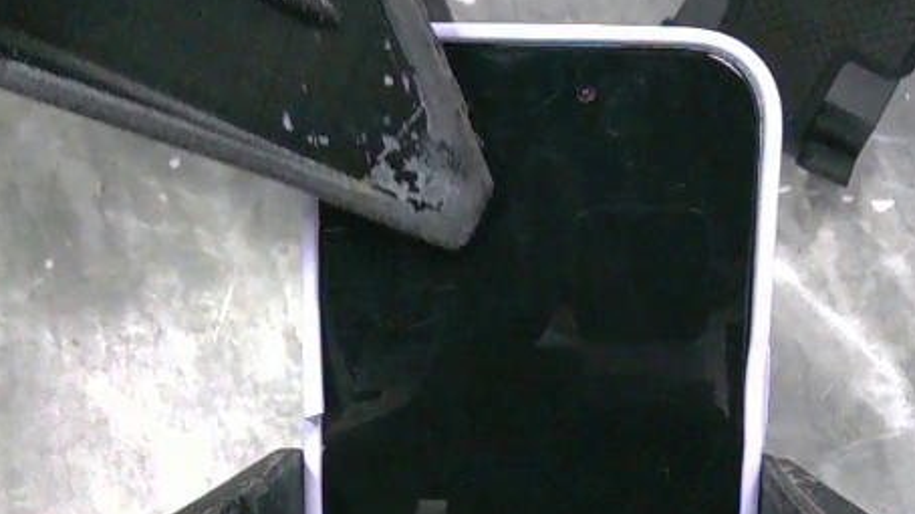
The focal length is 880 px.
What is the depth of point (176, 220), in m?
0.249
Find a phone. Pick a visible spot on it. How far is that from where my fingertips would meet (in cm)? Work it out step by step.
Where the fingertips would meet: at (538, 481), depth ≈ 14.9 cm
Phone: at (535, 440), depth ≈ 14.3 cm
Ahead = object depth − fingertip depth = 14.3 − 14.9 = -0.6 cm
Right of the fingertips ≈ 0.0 cm
Down from the fingertips ≈ -0.7 cm
Distance = √(ahead² + right² + down²) = √((-0.6)² + 0.0² + (-0.7)²) = 0.9 cm
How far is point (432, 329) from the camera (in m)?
0.142
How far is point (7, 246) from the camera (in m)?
0.244
